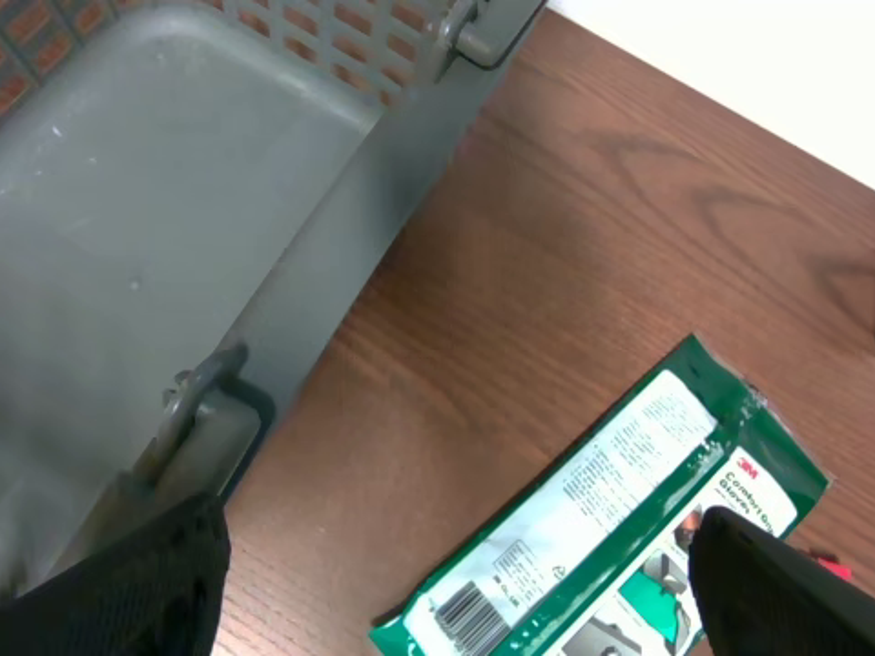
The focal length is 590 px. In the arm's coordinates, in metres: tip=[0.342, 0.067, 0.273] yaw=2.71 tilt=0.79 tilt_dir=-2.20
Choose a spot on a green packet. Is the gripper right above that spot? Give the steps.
Green packet: at (566, 580)
Spot straight below the gripper: (356, 524)
Gap right in the picture ≈ 0.127 m
Gap up in the picture ≈ -0.031 m
Picture right, in the arm's axes = (cos(yaw), sin(yaw)) = (cos(2.71), sin(2.71)) = (-0.908, 0.418)
Picture up, in the arm's axes = (-sin(yaw), cos(yaw)) = (-0.418, -0.908)
Move = gap right × picture right + gap up × picture up = 0.127 × (-0.908, 0.418) + (-0.031) × (-0.418, -0.908) = (-0.102, 0.081) m
Goal = tip + move = (0.342, 0.067) + (-0.102, 0.081) = (0.240, 0.148) m
Length of the move = √((-0.102)² + 0.081²) = 0.130 m
Lined up (within 0.02 m)? 0.130 ≥ 0.02, so no
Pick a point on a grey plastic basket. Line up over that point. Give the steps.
Grey plastic basket: at (148, 179)
Spot straight below the gripper: (356, 524)
Gap right in the picture ≈ -0.146 m
Gap up in the picture ≈ 0.208 m
Picture right, in the arm's axes = (cos(yaw), sin(yaw)) = (cos(2.71), sin(2.71)) = (-0.908, 0.418)
Picture up, in the arm's axes = (-sin(yaw), cos(yaw)) = (-0.418, -0.908)
Move = gap right × picture right + gap up × picture up = -0.146 × (-0.908, 0.418) + 0.208 × (-0.418, -0.908) = (0.046, -0.250) m
Goal = tip + move = (0.342, 0.067) + (0.046, -0.250) = (0.388, -0.183) m
Length of the move = √(0.046² + (-0.250)²) = 0.254 m
Already lined up (within 0.02 m)? 0.254 ≥ 0.02, so no
